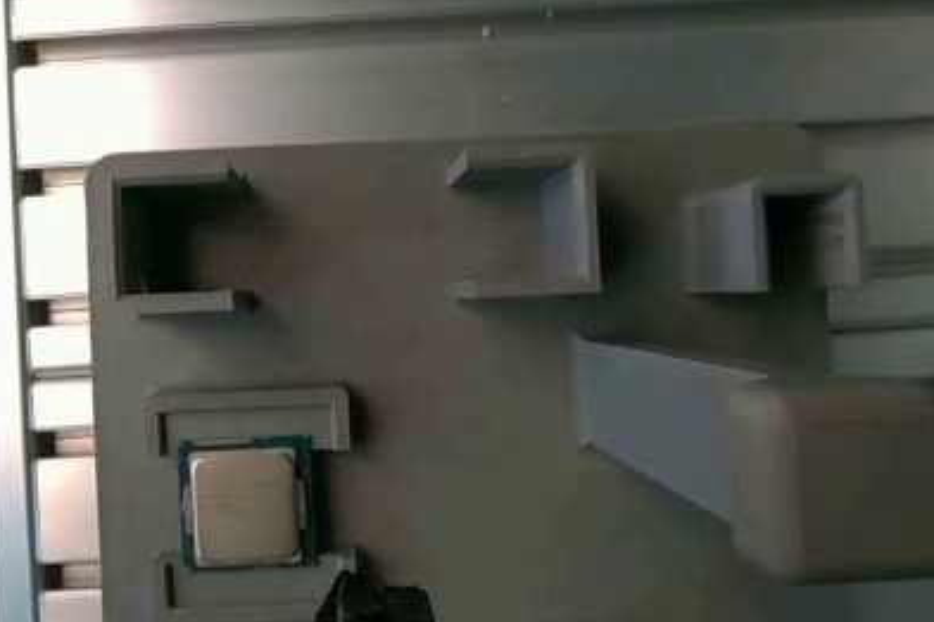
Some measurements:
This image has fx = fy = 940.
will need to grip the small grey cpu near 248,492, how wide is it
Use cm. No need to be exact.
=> 4cm or so.
